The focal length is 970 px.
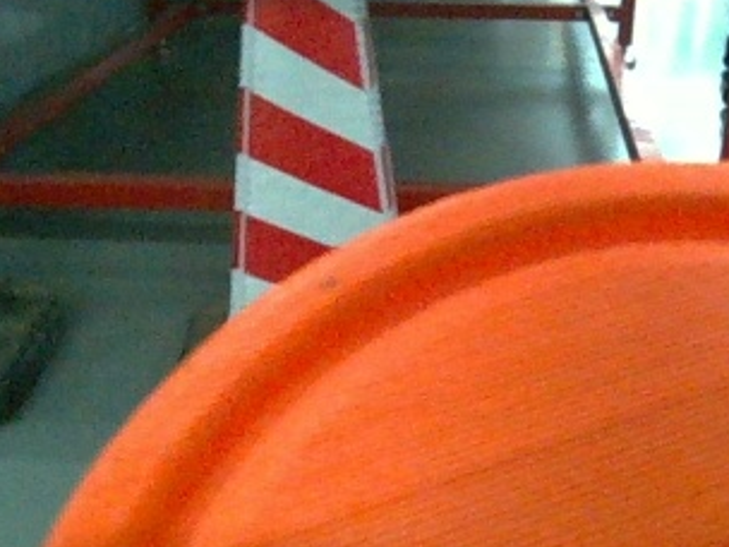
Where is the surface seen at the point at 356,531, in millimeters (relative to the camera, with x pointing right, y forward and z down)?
(-1, 95, 26)

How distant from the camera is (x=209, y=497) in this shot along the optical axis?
0.331 feet

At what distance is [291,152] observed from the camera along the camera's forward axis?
3.470 feet

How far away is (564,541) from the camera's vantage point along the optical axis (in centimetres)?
8.9

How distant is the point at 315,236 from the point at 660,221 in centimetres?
99.0

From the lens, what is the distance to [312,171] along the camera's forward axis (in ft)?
3.492

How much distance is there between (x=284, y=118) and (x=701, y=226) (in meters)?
0.967

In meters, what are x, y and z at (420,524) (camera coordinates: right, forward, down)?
(0.005, 0.093, 0.025)

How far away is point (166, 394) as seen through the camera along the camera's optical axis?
113 mm

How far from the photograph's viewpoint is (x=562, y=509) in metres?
0.091

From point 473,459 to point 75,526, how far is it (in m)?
0.042

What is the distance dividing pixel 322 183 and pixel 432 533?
0.985m

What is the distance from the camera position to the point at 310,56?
1.028 metres

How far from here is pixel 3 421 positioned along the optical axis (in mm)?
1172

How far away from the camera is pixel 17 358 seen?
1.203 meters

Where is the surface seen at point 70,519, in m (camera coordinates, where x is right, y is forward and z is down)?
(-0.031, 0.102, 0.026)
